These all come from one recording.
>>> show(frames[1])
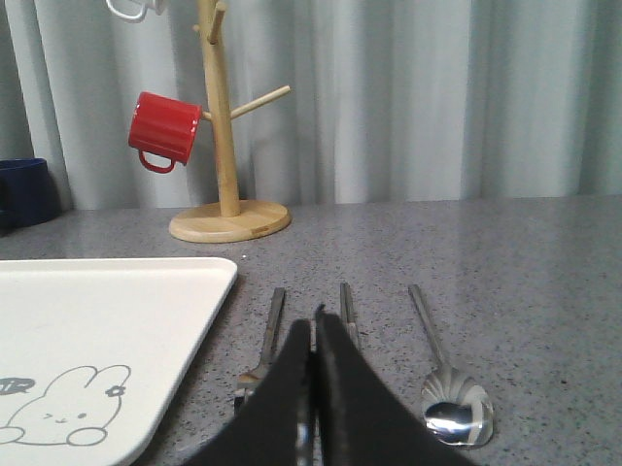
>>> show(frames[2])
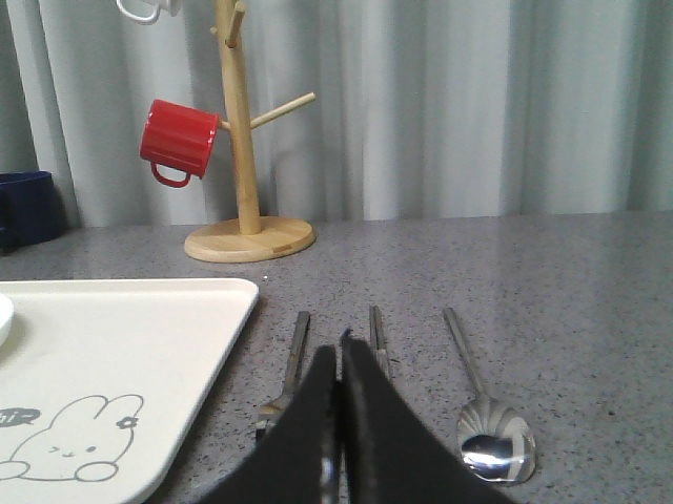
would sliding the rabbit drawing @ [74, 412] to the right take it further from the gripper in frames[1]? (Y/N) N
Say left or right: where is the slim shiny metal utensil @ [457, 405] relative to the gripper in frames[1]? right
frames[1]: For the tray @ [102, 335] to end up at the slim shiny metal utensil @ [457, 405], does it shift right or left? right
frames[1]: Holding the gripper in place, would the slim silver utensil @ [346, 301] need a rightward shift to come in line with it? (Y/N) N
